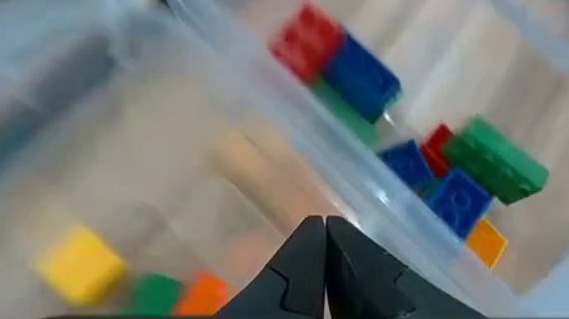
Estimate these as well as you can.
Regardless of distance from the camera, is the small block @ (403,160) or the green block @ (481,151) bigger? Going with the green block.
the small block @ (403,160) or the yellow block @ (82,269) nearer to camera The yellow block is closest.
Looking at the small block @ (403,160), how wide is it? I'd say 2.2 cm.
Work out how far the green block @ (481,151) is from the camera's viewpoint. Estimated at 27.1 cm.
